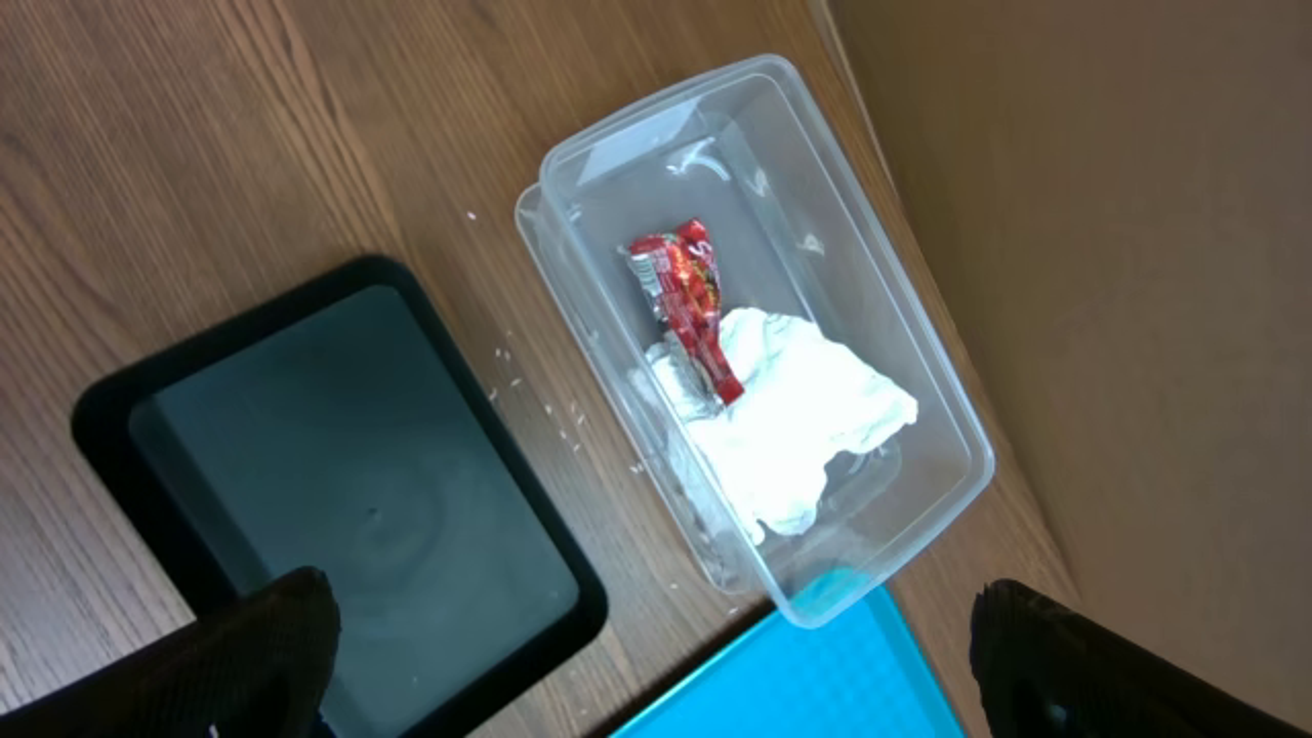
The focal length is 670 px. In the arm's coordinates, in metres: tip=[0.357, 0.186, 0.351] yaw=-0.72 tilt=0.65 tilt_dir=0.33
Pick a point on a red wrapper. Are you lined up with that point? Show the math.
Red wrapper: pixel (671, 257)
Spot straight below the gripper: (457, 471)
Offset right in the image ~ 0.137 m
Offset up in the image ~ 0.150 m
Image right, in the arm's axes = (cos(yaw), sin(yaw)) = (cos(-0.72), sin(-0.72)) = (0.752, -0.659)
Image up, in the arm's axes = (-sin(yaw), cos(yaw)) = (0.659, 0.752)
Move = offset right * image right + offset up * image up = 0.137 * (0.752, -0.659) + 0.150 * (0.659, 0.752) = (0.202, 0.023) m
New position = tip + move = (0.357, 0.186) + (0.202, 0.023) = (0.559, 0.209) m
Length of the move = sqrt(0.202**2 + 0.023**2) = 0.203 m
Lined up (within 0.02 m)? 0.203 >= 0.02, so no
